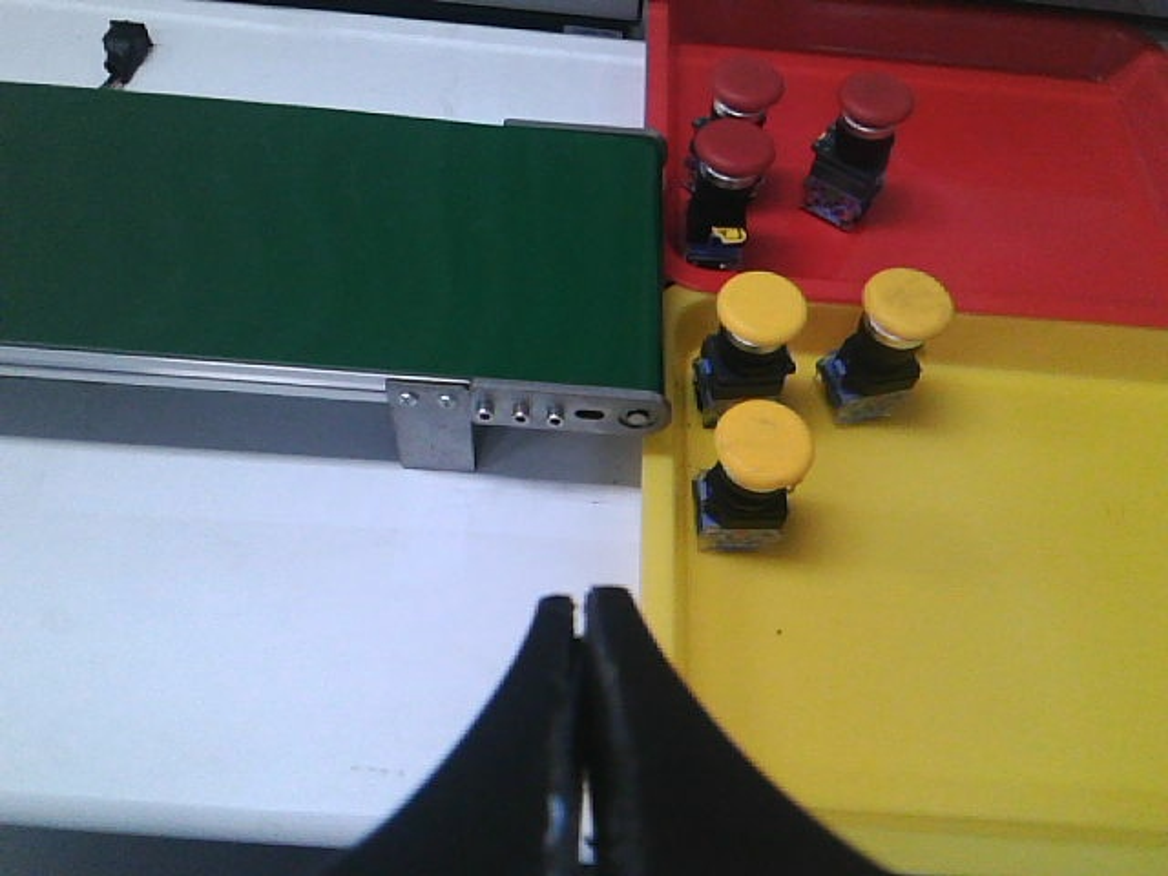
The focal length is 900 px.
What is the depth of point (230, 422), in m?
0.418
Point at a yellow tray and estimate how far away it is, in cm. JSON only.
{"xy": [938, 661], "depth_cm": 37.2}
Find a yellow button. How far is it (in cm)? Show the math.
Location: (763, 446)
Edge pixels: (716, 446), (813, 446)
Apparent span = 813 - 716 = 97 px
Real span ≈ 3.6 cm
Depth = focal length · real span / apparent span = 900 · 3.6 / 97 = 33.4 cm
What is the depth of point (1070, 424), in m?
0.442
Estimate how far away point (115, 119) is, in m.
0.417
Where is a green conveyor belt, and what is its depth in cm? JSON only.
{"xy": [176, 227], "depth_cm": 38.5}
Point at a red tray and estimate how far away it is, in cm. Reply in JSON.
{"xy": [1024, 192], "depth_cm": 52.9}
